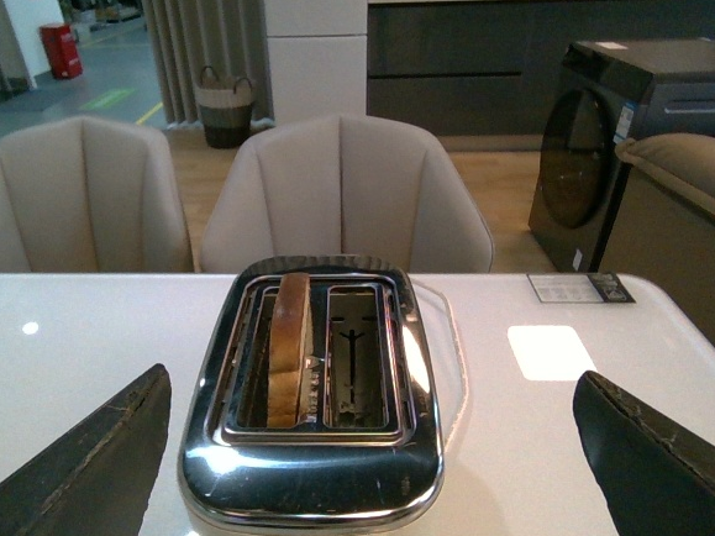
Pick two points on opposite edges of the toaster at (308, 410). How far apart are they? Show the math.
Real size ≈ 15.2 cm
Endpoints: (189, 410), (437, 410)
Size in pixels = 437 − 189 = 248 px
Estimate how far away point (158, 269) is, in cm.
91.0
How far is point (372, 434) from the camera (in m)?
0.281
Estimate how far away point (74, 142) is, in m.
0.943
